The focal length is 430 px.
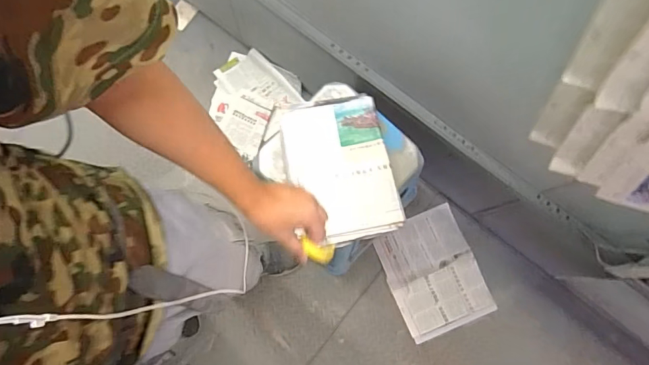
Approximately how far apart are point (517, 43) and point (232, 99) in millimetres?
899

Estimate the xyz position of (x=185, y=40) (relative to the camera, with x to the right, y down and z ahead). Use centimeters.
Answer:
(-46.7, -47.6, 145.5)

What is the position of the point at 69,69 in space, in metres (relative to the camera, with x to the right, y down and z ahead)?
(-0.161, -0.071, 0.273)

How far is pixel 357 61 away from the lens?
991 mm

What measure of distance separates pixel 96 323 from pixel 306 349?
980 mm

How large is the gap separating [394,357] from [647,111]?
1.022 meters

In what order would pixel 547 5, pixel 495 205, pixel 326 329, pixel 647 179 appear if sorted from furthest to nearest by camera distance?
pixel 326 329, pixel 495 205, pixel 547 5, pixel 647 179

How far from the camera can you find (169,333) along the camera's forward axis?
21.83 inches

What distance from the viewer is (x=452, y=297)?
4.289ft

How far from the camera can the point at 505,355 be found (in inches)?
51.90

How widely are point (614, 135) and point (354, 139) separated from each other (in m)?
0.491

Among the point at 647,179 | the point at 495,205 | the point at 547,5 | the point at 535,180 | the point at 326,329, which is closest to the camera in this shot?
the point at 647,179

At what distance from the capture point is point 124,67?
1.007 ft

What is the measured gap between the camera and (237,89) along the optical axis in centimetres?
142.0

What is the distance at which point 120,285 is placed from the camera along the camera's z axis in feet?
1.388

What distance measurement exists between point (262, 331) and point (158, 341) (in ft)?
2.602

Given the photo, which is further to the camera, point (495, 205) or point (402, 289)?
point (402, 289)

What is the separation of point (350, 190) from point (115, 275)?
0.552 m

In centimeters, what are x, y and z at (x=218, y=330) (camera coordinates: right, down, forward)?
(-31.7, 44.2, 129.6)

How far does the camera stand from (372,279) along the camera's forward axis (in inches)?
52.48

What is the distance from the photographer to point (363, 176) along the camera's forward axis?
0.905 meters

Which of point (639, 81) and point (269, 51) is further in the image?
point (269, 51)

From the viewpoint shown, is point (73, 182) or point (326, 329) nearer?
point (73, 182)
